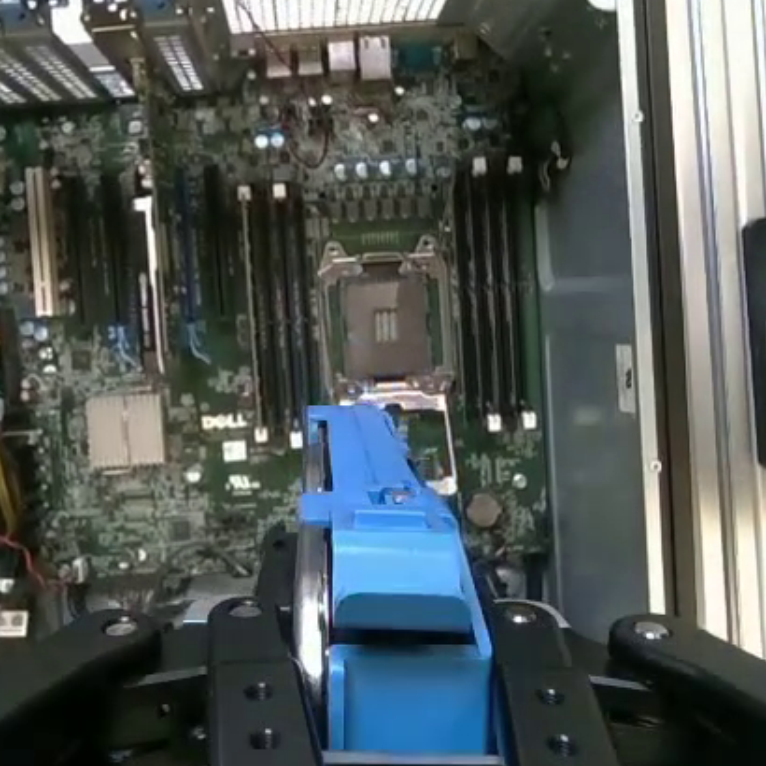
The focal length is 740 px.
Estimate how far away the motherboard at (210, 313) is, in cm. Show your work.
Physical size ≈ 32.0 cm
Endpoints: (0, 322), (536, 300)
Apparent size = √((536 - 0)² + (322 - 300)²) = 536 px
Distance = focal length · physical size / apparent size = 740 · 32.0 / 536 = 44.2 cm
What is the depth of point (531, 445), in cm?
45.2
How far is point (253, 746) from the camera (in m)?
0.08
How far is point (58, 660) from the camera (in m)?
0.10
